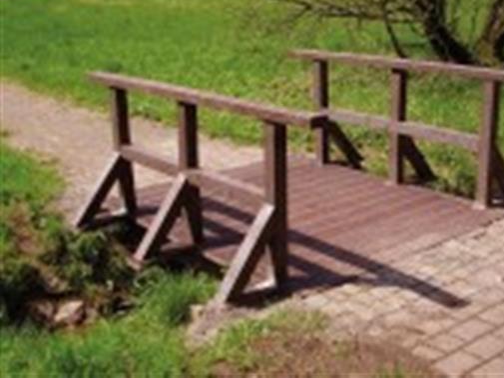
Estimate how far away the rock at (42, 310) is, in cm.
666.0
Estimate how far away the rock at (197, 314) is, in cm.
603.1
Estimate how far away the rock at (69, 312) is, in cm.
662.1
